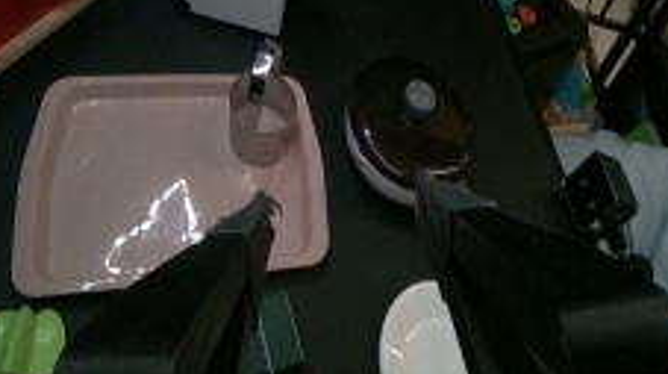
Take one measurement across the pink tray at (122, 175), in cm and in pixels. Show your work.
Real size ~ 19.9 cm
Edges: (19, 191), (318, 162)
Apparent size = sqrt((318 - 19)**2 + (191 - 162)**2) = 300 px
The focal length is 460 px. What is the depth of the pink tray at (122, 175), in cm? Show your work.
Distance = focal length * real size / apparent size = 460 * 19.9 / 300 = 30.5 cm
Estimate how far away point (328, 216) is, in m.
0.35
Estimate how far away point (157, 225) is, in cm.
31.0
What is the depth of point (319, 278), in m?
0.32
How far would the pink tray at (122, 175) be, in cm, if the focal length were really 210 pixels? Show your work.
Distance = focal length * real size / apparent size = 210 * 19.9 / 300 = 13.9 cm
